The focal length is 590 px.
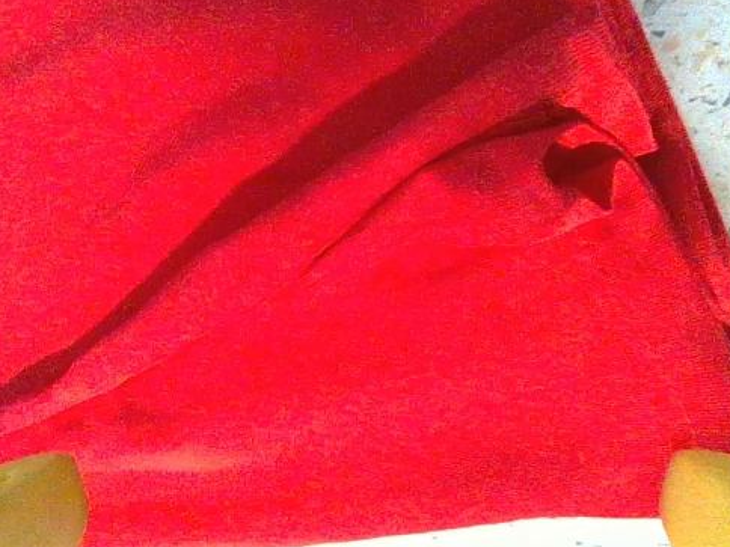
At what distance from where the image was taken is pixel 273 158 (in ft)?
0.490

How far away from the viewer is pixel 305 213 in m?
0.143

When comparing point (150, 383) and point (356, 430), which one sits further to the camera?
point (150, 383)

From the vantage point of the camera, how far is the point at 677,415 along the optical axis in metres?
0.125

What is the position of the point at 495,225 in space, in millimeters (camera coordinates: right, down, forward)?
(26, -10, 118)

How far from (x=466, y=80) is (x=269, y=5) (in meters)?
0.051

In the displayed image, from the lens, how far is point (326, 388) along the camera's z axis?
6.65 inches

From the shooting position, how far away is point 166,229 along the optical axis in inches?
7.02

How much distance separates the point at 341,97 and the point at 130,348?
117 millimetres

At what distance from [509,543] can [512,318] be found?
0.073 m

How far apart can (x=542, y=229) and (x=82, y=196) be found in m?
0.149

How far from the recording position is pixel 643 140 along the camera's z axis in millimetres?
106

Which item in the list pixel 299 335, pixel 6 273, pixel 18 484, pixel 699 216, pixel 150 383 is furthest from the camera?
pixel 6 273

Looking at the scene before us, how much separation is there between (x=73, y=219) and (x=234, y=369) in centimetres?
7.6

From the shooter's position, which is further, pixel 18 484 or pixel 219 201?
pixel 219 201

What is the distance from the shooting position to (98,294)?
207 mm

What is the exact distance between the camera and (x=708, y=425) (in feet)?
0.400

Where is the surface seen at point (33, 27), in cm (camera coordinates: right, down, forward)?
(-9.8, -7.2, 17.1)

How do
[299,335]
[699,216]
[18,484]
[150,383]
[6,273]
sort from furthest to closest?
[6,273]
[150,383]
[299,335]
[699,216]
[18,484]

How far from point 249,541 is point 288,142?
150 millimetres

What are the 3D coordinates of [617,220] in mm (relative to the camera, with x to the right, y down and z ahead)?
(50, -10, 115)

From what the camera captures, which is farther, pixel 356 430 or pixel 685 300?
pixel 356 430

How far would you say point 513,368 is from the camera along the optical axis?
5.46 inches
